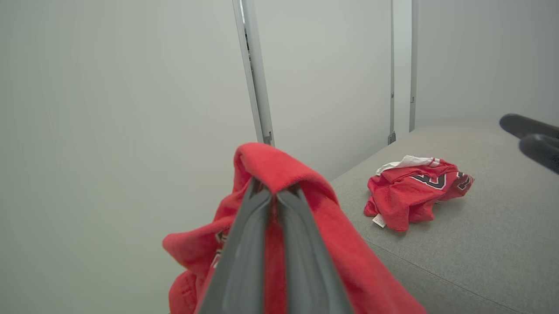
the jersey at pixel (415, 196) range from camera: 16.4in
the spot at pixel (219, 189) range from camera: 27.2in
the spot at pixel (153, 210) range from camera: 22.3in
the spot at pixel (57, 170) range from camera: 16.7in
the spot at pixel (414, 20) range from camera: 43.2in
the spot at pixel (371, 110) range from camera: 49.6in
